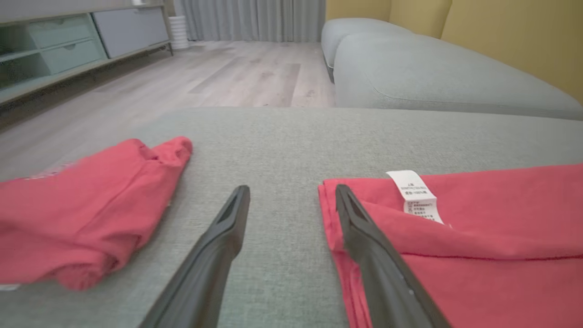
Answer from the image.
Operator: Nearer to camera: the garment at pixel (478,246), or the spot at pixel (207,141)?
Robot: The garment at pixel (478,246) is closest.
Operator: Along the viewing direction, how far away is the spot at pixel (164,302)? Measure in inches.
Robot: 2.1 inches from the camera.
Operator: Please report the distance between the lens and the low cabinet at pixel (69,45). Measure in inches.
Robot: Around 53.0 inches.
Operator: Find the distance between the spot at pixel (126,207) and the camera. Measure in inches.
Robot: I'd estimate 5.9 inches.
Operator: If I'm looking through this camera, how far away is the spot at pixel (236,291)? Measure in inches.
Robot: That's 5.3 inches.
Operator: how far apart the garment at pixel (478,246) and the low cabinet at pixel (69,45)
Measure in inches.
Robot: The distance is about 85.1 inches.
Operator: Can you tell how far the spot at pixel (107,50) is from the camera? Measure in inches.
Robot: Its depth is about 63.7 inches.
